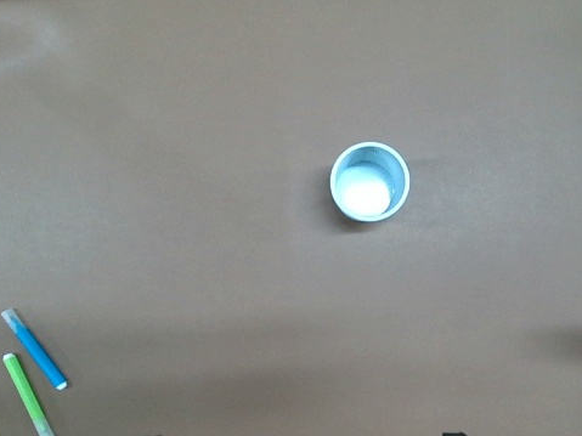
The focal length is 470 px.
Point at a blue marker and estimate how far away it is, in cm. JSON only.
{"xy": [22, 332], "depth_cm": 64.0}
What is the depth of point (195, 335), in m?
0.643
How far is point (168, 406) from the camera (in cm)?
64.9
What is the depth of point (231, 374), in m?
0.644
